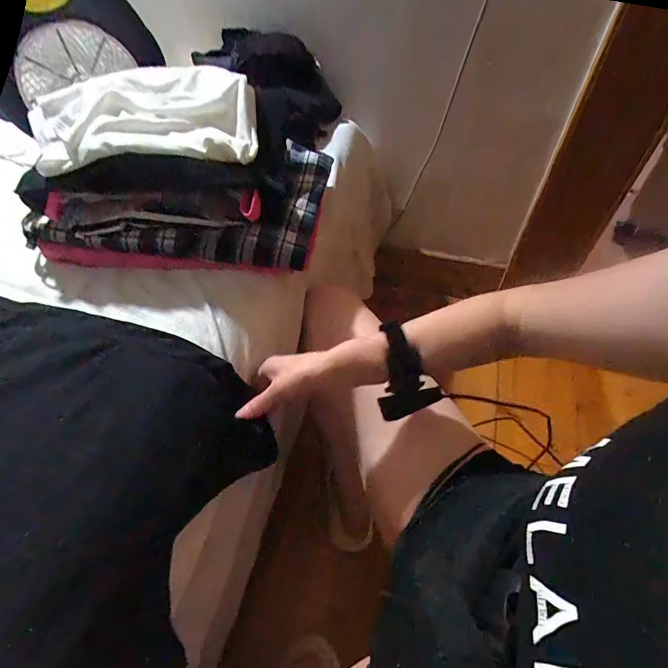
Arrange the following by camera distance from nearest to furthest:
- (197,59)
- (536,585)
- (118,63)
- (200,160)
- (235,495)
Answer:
(536,585) < (200,160) < (235,495) < (118,63) < (197,59)

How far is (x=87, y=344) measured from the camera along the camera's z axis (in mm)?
430

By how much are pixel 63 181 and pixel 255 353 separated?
11.80 inches

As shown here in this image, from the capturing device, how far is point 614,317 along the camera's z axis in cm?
33.8

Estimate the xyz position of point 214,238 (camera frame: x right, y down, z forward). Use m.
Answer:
(-0.153, -0.122, 0.491)

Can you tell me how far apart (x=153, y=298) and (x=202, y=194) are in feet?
0.462

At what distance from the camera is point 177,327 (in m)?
0.453

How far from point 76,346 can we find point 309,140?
1.826 ft

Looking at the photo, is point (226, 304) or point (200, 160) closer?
point (200, 160)

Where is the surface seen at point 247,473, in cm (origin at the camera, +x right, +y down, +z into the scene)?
(-11.1, 17.8, 49.3)

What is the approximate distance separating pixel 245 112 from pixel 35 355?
1.228ft

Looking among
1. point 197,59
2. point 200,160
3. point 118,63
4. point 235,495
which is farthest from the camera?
point 197,59

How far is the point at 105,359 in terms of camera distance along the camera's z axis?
42.7 cm

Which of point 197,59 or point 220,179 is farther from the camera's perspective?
point 197,59

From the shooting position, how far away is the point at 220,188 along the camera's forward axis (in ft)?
1.497

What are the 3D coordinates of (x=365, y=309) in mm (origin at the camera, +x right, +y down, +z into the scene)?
(48, -37, 593)

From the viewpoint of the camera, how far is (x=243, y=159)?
0.444 m

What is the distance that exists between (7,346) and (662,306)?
2.097 ft

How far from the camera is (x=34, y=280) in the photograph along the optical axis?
0.498m

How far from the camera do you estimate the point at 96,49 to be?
0.582 m

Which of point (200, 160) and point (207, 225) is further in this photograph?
point (207, 225)

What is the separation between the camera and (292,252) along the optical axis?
505 mm

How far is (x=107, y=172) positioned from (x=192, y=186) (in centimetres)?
9.4
